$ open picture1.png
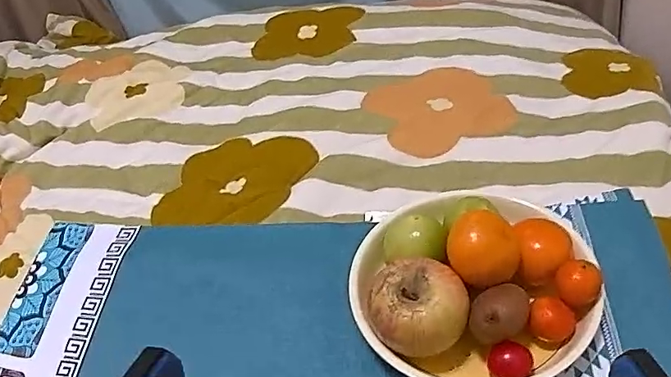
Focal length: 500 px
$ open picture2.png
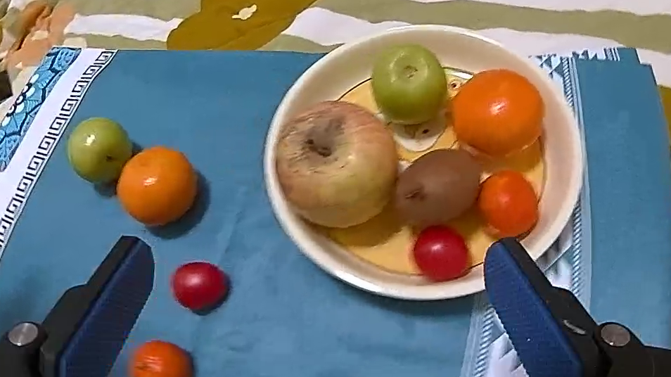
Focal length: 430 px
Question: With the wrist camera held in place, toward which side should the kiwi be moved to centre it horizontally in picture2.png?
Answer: Left.

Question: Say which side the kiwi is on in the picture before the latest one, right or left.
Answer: Right.

